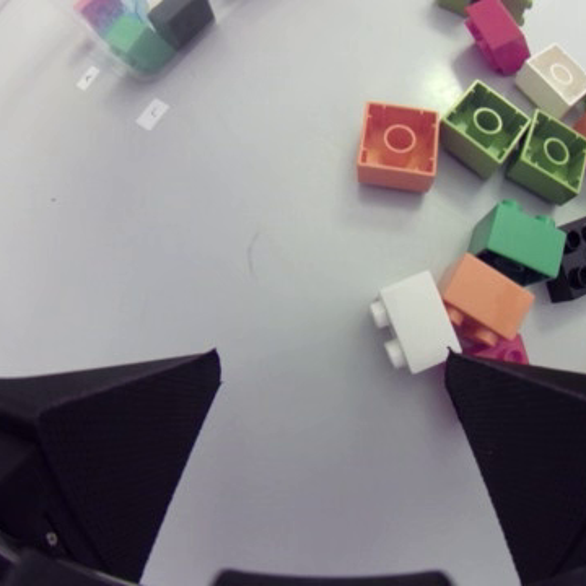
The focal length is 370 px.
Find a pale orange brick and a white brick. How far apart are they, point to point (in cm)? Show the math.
Pale orange brick: pixel (487, 297), depth ≈ 12.1 cm
White brick: pixel (415, 326), depth ≈ 12.2 cm
Gap across the image ≈ 2.8 cm
Depth gap = 12.2 - 12.1 = 0.1 cm
Total distance = sqrt(gap across the image^2 + depth gap^2) = sqrt(2.8^2 + 0.1^2) = 2.8 cm
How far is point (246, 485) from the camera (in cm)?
14.7
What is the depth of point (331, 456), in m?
0.147
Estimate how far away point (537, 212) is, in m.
0.155
